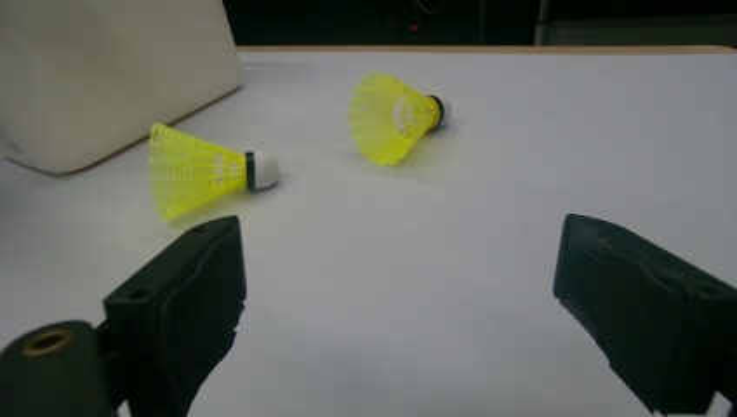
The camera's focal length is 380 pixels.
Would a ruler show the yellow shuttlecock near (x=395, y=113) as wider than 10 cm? Nope.
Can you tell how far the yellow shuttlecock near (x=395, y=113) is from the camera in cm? 30 cm.
